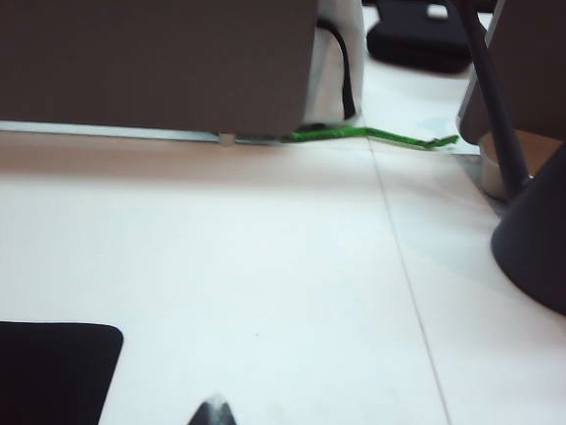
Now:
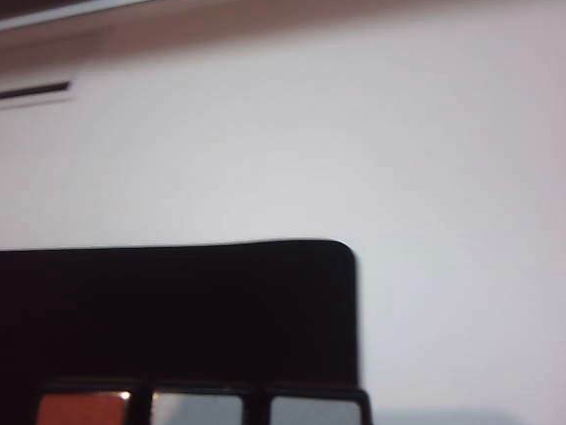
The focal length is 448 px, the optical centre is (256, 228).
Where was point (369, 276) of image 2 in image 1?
[126, 350]
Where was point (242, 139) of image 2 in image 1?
[64, 248]
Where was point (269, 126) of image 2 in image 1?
[86, 241]
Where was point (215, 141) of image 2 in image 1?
[43, 247]
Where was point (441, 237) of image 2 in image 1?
[175, 329]
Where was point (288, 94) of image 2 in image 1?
[106, 221]
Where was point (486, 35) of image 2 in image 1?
[238, 205]
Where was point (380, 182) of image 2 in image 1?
[150, 290]
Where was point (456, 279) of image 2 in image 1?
[176, 354]
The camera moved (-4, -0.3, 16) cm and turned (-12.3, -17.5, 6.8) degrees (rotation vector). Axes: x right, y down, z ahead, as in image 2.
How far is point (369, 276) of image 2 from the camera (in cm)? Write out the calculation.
Same point in image 1: (126, 350)
Lens distortion: small
Without the rotation = (126, 350) rotated by (12.3, 17.5, -6.8) degrees = (277, 254)
Disparity in x = 277 − 369 = -92 px
Pixels from centre = 277 − 256 = 21 px
Depth = (focal length × move right − pixels from centre × move ahead) ÷ disparity = (448 × (-4) − 21 × 16) ÷ (-92) = (-1792 − 336) ÷ (-92) = -2128 ÷ (-92) = 23.1 cm
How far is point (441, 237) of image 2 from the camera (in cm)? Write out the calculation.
Same point in image 1: (175, 329)
Lens distortion: small
Without the rotation = (175, 329) rotated by (12.3, 17.5, -6.8) degrees = (320, 231)
Disparity in x = 320 − 441 = -121 px
Pixels from centre = 320 − 256 = 64 px
Depth = (focal length × move right − pixels from centre × move ahead) ÷ disparity = (448 × (-4) − 64 × 16) ÷ (-121) = (-1792 − 1024) ÷ (-121) = -2816 ÷ (-121) = 23.3 cm
